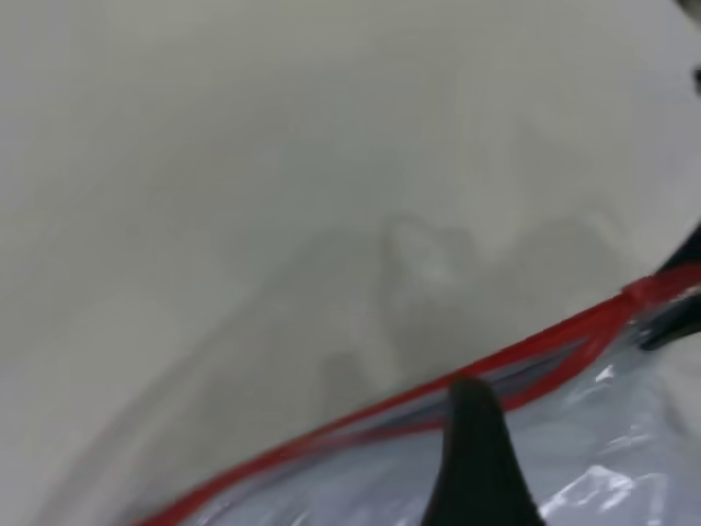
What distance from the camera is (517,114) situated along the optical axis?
0.50 metres

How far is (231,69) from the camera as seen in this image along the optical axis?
40.2 cm

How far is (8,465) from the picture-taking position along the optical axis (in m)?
0.26

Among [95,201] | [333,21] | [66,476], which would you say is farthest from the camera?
[333,21]

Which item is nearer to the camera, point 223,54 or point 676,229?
point 223,54

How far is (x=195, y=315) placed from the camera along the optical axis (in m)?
0.32

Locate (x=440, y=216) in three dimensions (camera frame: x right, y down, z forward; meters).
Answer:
(0.052, -0.034, 0.420)

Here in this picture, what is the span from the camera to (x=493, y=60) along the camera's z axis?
51.2 centimetres

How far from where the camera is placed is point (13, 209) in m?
0.31

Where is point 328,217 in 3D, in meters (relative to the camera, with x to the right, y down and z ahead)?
(-0.017, -0.031, 0.384)

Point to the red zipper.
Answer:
(526, 355)

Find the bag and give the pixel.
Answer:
[613, 459]

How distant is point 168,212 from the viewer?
343 mm

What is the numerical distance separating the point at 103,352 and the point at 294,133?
174 millimetres

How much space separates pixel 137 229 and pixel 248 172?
0.238 feet

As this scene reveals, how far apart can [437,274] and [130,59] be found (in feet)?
0.69

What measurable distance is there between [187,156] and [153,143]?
18mm

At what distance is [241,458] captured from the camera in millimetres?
303

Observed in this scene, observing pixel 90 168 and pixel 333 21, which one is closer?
pixel 90 168
